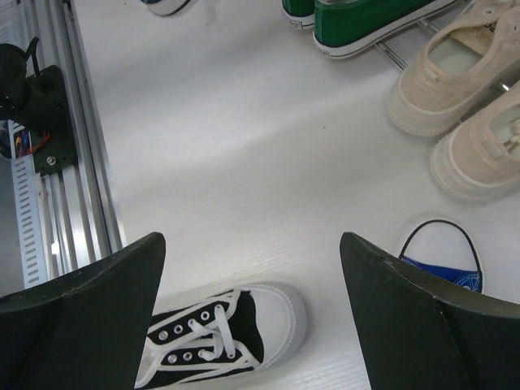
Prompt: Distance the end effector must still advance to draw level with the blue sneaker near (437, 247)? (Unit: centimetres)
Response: 8.7 cm or so.

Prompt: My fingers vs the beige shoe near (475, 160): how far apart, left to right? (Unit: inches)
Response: 7.9 in to the right or so.

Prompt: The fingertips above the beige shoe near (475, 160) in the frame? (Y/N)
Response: N.

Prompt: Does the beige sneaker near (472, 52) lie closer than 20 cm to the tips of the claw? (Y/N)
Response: N

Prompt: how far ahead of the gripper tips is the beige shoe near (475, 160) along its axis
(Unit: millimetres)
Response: Roughly 130 mm.

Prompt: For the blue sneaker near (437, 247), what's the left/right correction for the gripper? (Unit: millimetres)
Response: 185 mm to the right, more or less.

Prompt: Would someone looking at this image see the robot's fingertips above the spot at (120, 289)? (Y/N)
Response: Y.

